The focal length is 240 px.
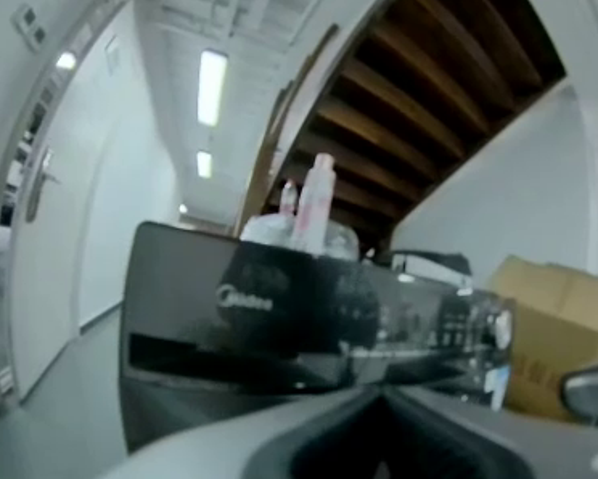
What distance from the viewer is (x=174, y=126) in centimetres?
320.8

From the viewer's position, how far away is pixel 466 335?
261mm

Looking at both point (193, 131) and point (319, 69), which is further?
point (193, 131)

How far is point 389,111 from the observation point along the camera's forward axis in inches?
55.65

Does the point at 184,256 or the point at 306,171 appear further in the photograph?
the point at 306,171

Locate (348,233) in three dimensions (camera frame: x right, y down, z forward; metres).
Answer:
(0.245, -0.031, 1.222)

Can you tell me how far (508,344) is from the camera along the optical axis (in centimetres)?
29.9

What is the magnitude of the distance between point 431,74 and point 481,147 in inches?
29.13

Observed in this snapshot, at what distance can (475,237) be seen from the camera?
1477 mm

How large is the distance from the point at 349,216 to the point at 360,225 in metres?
0.157

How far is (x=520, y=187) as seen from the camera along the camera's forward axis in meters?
1.199

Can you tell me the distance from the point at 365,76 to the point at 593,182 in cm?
153.3

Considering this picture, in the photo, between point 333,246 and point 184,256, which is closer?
point 184,256

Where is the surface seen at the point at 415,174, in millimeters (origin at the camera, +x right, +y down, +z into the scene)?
(934, -570, 1832)

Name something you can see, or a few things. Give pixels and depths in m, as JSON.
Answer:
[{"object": "washing machine", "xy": [296, 315], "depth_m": 0.214}]

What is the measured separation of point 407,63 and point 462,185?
106.1 centimetres

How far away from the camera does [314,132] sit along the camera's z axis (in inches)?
63.90

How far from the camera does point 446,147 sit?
1.522 m
